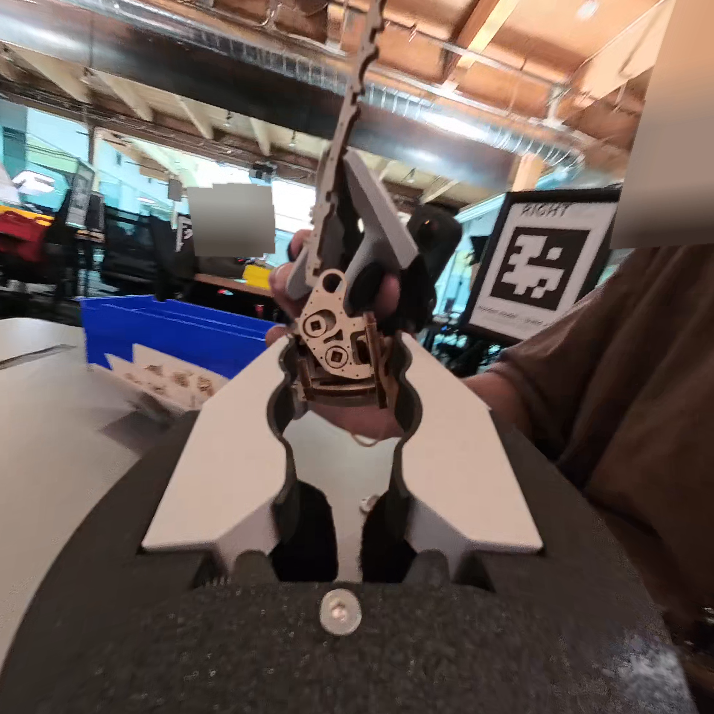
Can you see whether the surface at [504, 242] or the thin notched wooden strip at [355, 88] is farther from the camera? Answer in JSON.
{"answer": "surface at [504, 242]"}
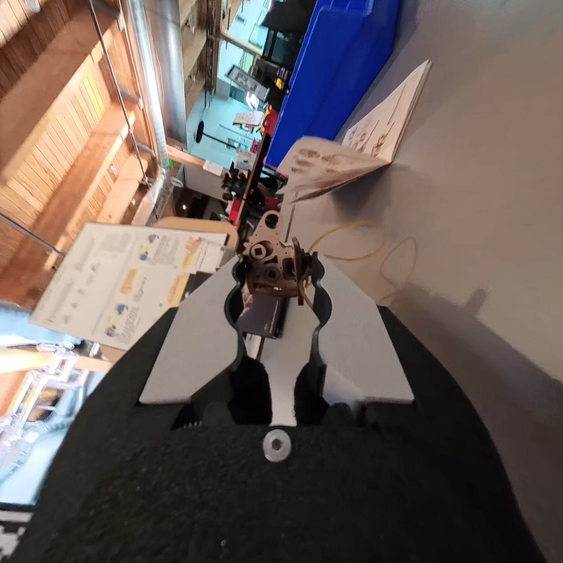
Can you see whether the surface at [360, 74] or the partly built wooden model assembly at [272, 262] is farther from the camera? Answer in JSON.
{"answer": "surface at [360, 74]"}
